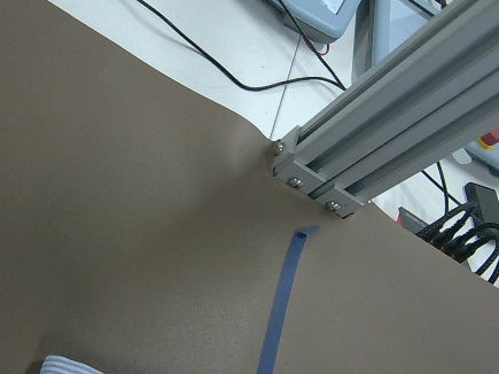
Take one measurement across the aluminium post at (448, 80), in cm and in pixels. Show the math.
True span ≈ 6.4 cm
Opposite edges: (413, 36), (489, 130)
Span in the image = sqrt((489 - 413)^2 + (130 - 36)^2) = 121 px
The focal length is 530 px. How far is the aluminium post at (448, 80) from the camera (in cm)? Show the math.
Distance from the camera = focal length * true span / span in the image = 530 * 6.4 / 121 = 28.0 cm
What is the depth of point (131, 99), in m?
0.332
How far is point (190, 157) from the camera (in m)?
0.335
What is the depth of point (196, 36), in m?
0.547
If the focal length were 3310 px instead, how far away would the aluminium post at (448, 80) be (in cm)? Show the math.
Distance from the camera = focal length * true span / span in the image = 3310 * 6.4 / 121 = 175.1 cm
